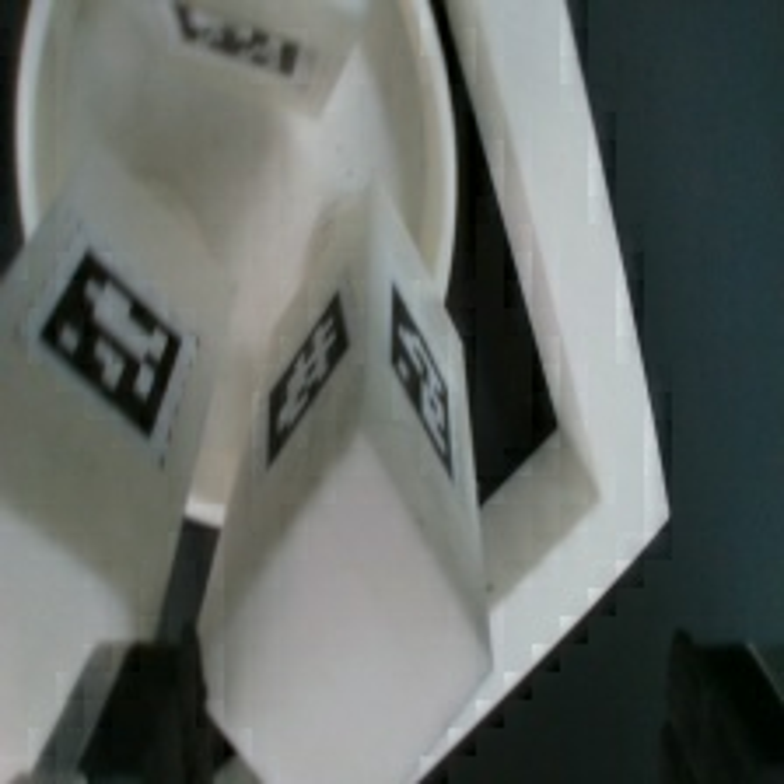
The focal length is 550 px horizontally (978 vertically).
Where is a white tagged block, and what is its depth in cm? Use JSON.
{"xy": [344, 624], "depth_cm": 8.5}
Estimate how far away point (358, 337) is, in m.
0.095
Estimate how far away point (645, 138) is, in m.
0.180
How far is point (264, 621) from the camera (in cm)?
8.3
